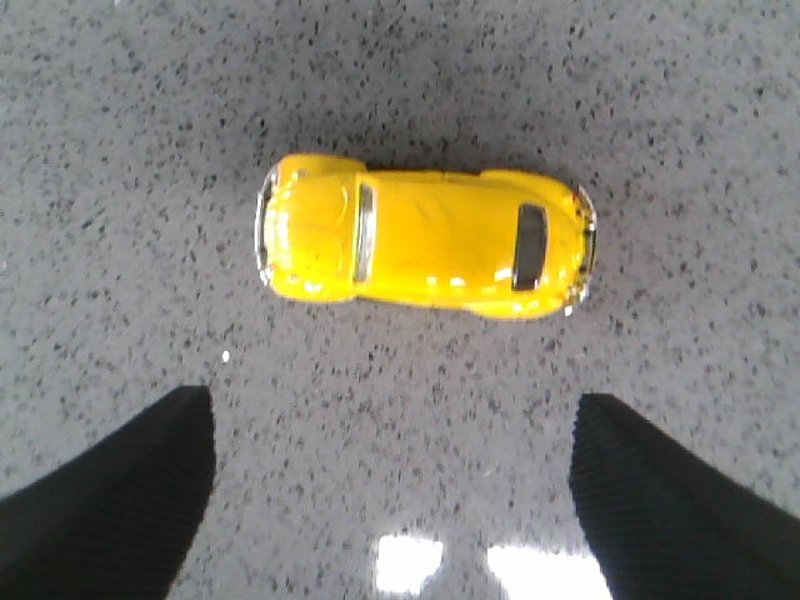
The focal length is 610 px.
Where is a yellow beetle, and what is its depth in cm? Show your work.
Pixel: (425, 239)
Edge pixels: (255, 223), (595, 252)
Apparent span = √((595 - 255)² + (252 - 223)²) = 341 px
Actual span ≈ 11.1 cm
Depth = focal length × actual span / apparent span = 610 × 11.1 / 341 = 19.9 cm
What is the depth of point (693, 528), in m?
0.08
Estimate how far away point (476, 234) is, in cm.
18.1
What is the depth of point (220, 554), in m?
0.23
